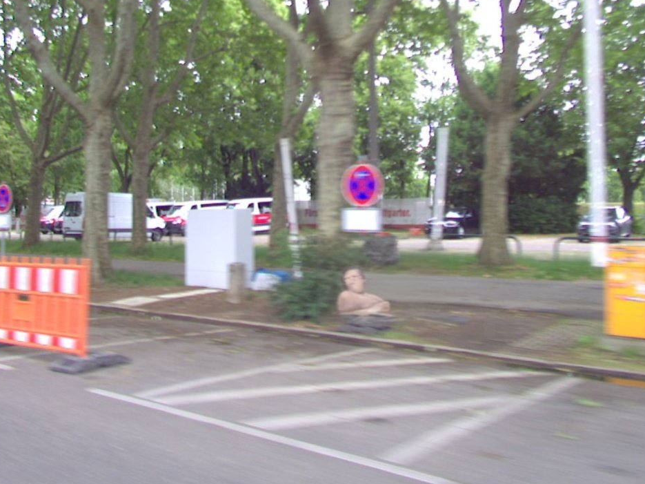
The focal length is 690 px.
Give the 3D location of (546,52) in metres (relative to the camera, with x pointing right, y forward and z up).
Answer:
(7.34, 23.29, 6.10)

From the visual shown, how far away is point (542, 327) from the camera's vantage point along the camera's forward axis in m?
10.7

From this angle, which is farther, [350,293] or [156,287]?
[156,287]

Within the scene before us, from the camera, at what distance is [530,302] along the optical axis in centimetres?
1273

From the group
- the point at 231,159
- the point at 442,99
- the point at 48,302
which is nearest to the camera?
the point at 48,302

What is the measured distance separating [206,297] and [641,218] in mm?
29256

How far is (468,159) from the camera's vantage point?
37.5 metres

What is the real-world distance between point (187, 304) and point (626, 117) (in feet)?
90.3

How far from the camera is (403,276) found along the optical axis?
1157 cm

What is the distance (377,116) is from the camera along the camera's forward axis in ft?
136

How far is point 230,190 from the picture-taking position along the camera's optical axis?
5001 cm

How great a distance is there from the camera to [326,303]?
11.0 m

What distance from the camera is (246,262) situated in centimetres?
1533

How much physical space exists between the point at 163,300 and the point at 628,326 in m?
8.14

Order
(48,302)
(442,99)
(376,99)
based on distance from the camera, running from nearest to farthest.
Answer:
(48,302)
(376,99)
(442,99)

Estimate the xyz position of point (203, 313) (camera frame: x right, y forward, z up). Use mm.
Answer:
(-2120, 12017, -1216)

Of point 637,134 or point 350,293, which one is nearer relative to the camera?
point 350,293

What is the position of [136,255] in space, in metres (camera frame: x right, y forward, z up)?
(-6.99, 25.20, -0.47)

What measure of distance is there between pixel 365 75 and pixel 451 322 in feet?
112

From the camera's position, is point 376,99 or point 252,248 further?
point 376,99

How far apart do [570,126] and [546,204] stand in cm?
402

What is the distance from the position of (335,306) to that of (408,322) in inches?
49.9

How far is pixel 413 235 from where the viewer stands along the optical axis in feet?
38.3
